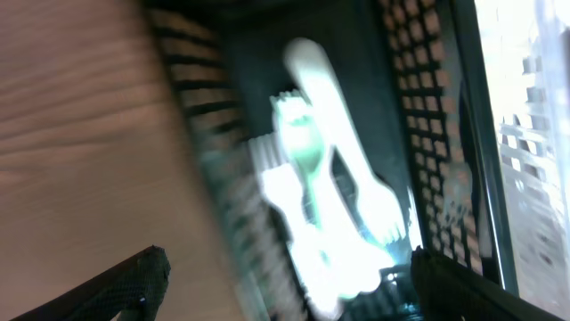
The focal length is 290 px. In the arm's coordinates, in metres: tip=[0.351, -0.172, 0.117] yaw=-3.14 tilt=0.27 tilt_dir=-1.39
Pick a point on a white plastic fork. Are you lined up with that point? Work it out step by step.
White plastic fork: pixel (278, 179)
Where the gripper would land: (294, 173)
Error right in the image ~ -0.012 m
Error up in the image ~ -0.006 m
Image right, in the arm's axes = (cos(yaw), sin(yaw)) = (cos(-3.14), sin(-3.14)) = (-1.000, -0.002)
Image up, in the arm's axes = (-sin(yaw), cos(yaw)) = (0.002, -1.000)
Move = error right * image right + error up * image up = -0.012 * (-1.000, -0.002) + (-0.006) * (0.002, -1.000) = (0.012, 0.006) m
Goal = tip + move = (0.351, -0.172) + (0.012, 0.006) = (0.363, -0.166) m
Length of the move = sqrt(0.012**2 + 0.006**2) = 0.013 m
Lined up (within 0.02 m)? 0.013 < 0.02, so yes
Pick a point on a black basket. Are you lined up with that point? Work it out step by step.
Black basket: pixel (403, 45)
Where the gripper would land: (294, 173)
Error right in the image ~ 0.072 m
Error up in the image ~ 0.091 m
Image right, in the arm's axes = (cos(yaw), sin(yaw)) = (cos(-3.14), sin(-3.14)) = (-1.000, -0.002)
Image up, in the arm's axes = (-sin(yaw), cos(yaw)) = (0.002, -1.000)
Move = error right * image right + error up * image up = 0.072 * (-1.000, -0.002) + 0.091 * (0.002, -1.000) = (-0.072, -0.091) m
Goal = tip + move = (0.351, -0.172) + (-0.072, -0.091) = (0.279, -0.263) m
Length of the move = sqrt((-0.072)**2 + (-0.091)**2) = 0.116 m
Lined up (within 0.02 m)? 0.116 >= 0.02, so no
